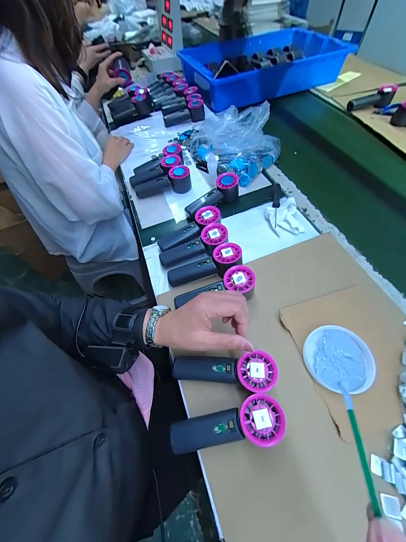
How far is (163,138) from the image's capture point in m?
0.803

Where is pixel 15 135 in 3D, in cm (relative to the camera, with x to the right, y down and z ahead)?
(-39.8, -28.7, 45.8)

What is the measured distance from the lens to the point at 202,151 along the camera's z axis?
0.661 m

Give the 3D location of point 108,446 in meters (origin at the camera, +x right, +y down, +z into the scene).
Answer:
(-0.092, 0.170, 0.210)

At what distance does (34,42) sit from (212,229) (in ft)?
1.710

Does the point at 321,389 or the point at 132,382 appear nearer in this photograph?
the point at 321,389

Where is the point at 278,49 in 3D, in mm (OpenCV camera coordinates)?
(372, -1080, 1054)

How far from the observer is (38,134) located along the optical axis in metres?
0.458

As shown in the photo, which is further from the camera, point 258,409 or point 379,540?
point 258,409

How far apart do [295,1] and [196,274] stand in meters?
2.179

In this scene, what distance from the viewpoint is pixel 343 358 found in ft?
1.155

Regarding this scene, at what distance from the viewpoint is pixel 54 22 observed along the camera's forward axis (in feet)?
1.510

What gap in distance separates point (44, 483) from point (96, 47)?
1608mm

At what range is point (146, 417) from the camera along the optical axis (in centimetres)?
37.4

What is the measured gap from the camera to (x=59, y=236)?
0.676m

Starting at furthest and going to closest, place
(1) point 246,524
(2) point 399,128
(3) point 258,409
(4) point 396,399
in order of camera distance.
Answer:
(2) point 399,128 → (1) point 246,524 → (4) point 396,399 → (3) point 258,409

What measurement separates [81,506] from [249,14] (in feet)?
6.238

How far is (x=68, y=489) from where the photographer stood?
0.166 metres

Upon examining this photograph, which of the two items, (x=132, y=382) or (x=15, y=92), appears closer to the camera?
(x=132, y=382)

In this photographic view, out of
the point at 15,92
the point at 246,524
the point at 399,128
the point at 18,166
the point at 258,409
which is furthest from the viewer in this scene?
the point at 399,128

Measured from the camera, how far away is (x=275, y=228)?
0.502 metres

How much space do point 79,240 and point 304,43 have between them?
53.62 inches

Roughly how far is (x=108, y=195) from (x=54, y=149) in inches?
5.65
